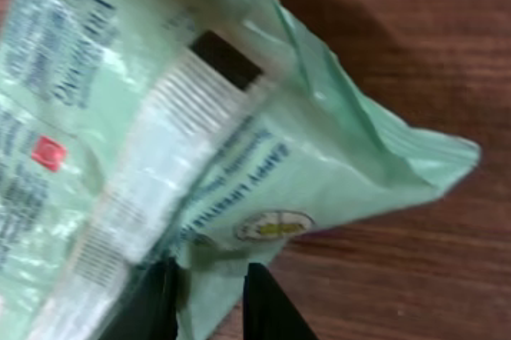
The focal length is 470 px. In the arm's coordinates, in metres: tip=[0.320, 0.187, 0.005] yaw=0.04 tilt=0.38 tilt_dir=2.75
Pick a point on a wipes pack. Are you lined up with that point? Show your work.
Wipes pack: at (181, 139)
Where the gripper would land: (235, 241)
Gap right in the picture ~ -0.001 m
Gap up in the picture ~ 0.036 m
Picture right, in the arm's axes = (cos(yaw), sin(yaw)) = (cos(0.04), sin(0.04)) = (0.999, 0.040)
Picture up, in the arm's axes = (-sin(yaw), cos(yaw)) = (-0.040, 0.999)
Move = gap right * picture right + gap up * picture up = -0.001 * (0.999, 0.040) + 0.036 * (-0.040, 0.999) = (-0.002, 0.036) m
Goal = tip + move = (0.320, 0.187) + (-0.002, 0.036) = (0.318, 0.223) m
Distance to move = sqrt((-0.002)**2 + 0.036**2) = 0.036 m
Lined up (within 0.02 m)? 0.036 >= 0.02, so no
